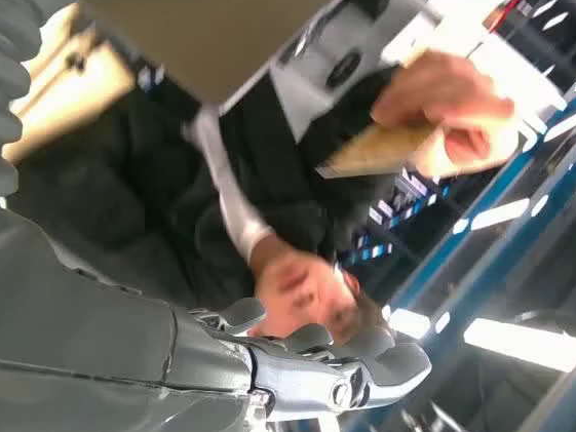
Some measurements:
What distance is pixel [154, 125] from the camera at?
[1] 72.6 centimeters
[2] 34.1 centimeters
[1]
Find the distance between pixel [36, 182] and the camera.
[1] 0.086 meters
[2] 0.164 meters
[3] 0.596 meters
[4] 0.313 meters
[3]
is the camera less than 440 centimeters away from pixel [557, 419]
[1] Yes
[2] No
[1]
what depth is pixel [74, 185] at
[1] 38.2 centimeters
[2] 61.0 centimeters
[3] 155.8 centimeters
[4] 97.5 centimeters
[2]
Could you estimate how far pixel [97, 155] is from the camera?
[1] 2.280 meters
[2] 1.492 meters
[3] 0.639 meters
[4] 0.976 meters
[3]
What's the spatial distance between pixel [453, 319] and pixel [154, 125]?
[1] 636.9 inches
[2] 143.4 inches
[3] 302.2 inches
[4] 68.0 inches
[2]
